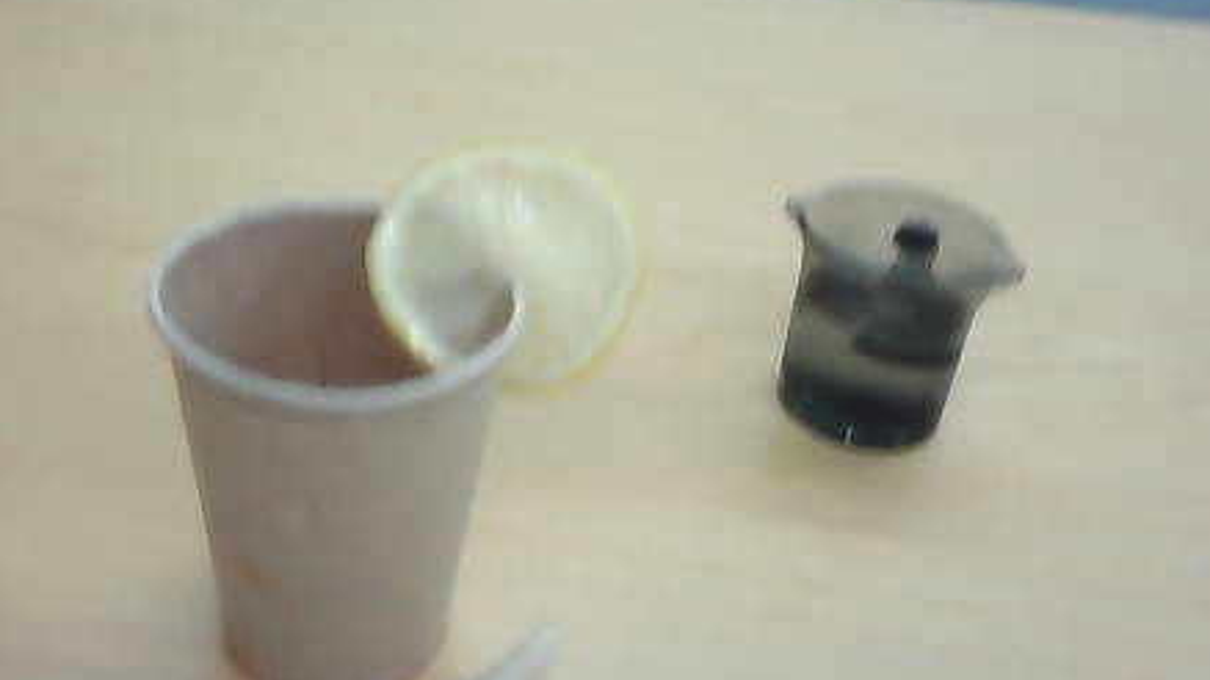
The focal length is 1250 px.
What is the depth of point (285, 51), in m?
0.592
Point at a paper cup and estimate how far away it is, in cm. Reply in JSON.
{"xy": [332, 449], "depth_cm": 24.1}
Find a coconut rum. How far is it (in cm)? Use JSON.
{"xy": [868, 402], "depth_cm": 36.4}
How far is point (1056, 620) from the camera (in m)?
0.319
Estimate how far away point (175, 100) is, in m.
0.536
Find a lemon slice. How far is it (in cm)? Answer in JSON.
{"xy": [509, 269], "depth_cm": 26.8}
